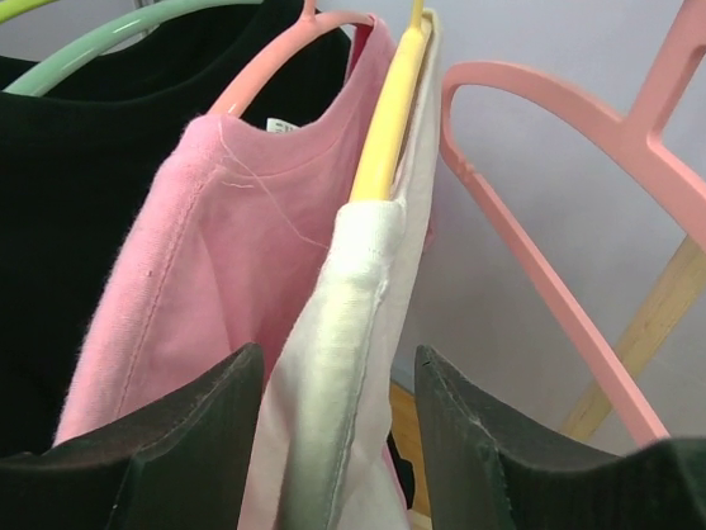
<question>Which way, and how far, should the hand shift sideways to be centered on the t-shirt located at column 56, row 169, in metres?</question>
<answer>left 0.120 metres</answer>
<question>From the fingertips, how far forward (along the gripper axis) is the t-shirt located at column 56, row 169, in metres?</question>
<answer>0.089 metres</answer>
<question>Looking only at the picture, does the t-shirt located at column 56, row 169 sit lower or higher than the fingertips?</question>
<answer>higher</answer>
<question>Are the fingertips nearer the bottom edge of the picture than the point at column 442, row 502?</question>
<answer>no</answer>
